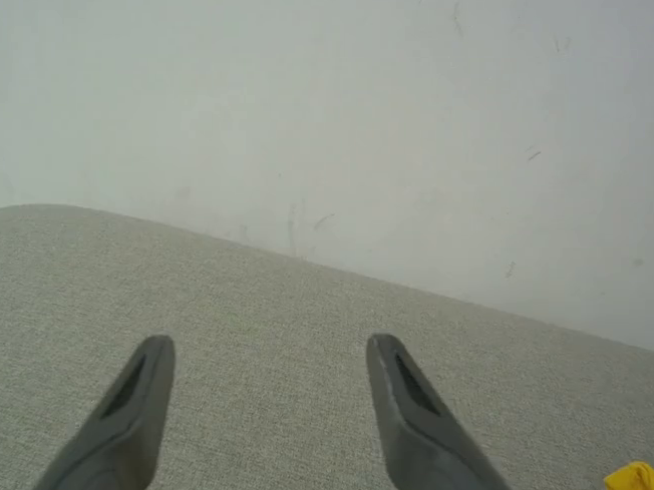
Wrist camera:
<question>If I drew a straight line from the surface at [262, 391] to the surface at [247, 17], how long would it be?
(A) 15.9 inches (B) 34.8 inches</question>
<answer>A</answer>
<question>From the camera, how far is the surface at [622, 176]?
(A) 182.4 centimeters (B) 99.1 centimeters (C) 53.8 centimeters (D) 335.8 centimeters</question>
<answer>C</answer>
